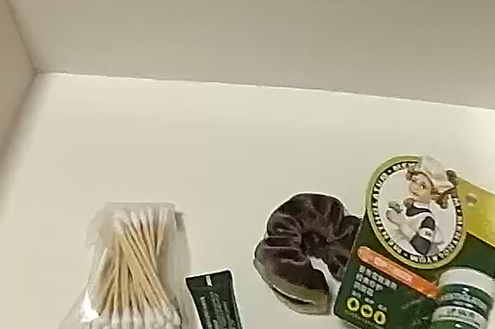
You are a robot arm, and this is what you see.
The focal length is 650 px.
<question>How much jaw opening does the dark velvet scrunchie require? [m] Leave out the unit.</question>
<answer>0.045</answer>
